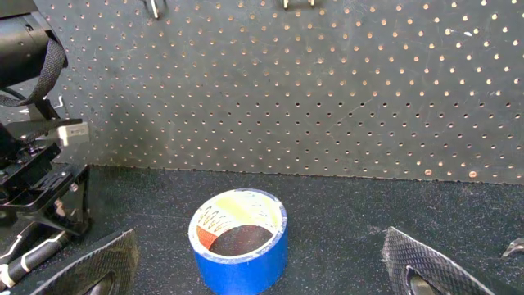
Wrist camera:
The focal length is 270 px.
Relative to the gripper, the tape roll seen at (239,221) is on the left.
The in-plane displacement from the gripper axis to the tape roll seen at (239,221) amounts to 1 inch to the left and 5 inches down.
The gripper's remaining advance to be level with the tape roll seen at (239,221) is 6 inches.
